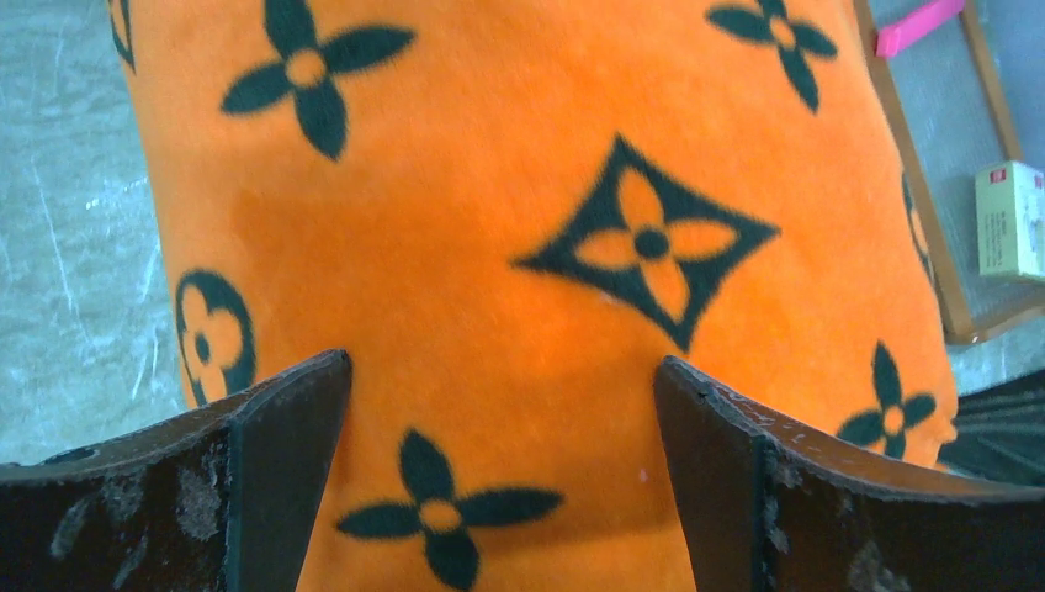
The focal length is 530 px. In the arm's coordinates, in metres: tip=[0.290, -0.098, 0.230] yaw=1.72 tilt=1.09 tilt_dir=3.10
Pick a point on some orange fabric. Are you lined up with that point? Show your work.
Orange fabric: at (518, 284)
Going straight down, the gripper lands at: (499, 361)
Error right in the image ~ 0.004 m
Error up in the image ~ 0.022 m
Image right, in the arm's axes = (cos(yaw), sin(yaw)) = (cos(1.72), sin(1.72)) = (-0.149, 0.989)
Image up, in the arm's axes = (-sin(yaw), cos(yaw)) = (-0.989, -0.149)
Move = error right * image right + error up * image up = 0.004 * (-0.149, 0.989) + 0.022 * (-0.989, -0.149) = (-0.022, 0.001) m
Target = tip + move = (0.290, -0.098) + (-0.022, 0.001) = (0.268, -0.097) m
Distance to move = sqrt((-0.022)**2 + 0.001**2) = 0.022 m
Lined up (within 0.02 m)? 0.022 >= 0.02, so no
